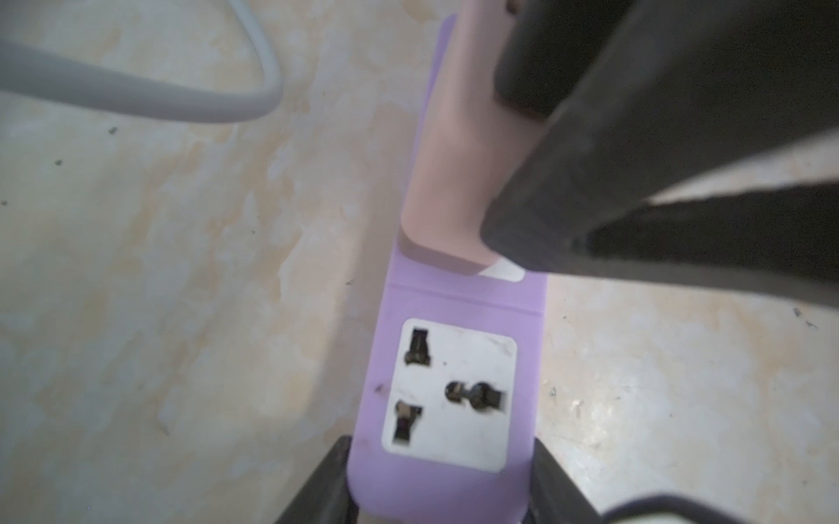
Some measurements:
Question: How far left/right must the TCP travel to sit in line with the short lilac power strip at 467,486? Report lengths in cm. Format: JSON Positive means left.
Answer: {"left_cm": -1.0}

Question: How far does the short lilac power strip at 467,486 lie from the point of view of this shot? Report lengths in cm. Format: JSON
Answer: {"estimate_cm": 6.7}

